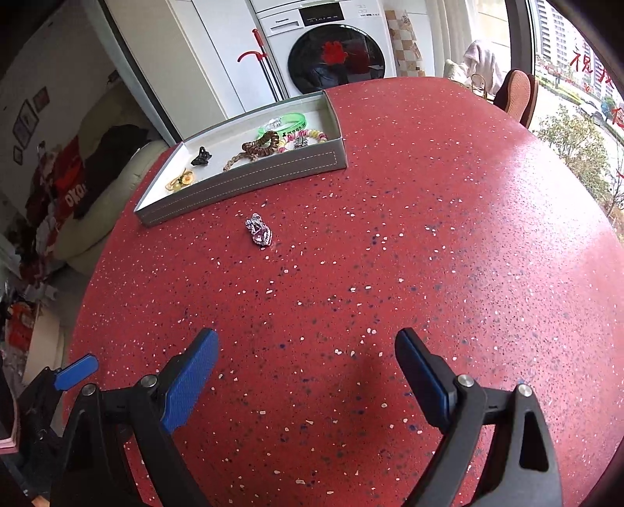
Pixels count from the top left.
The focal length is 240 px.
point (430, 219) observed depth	17.5 centimetres.
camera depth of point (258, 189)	26.0 centimetres.
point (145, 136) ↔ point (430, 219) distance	152.8 centimetres.
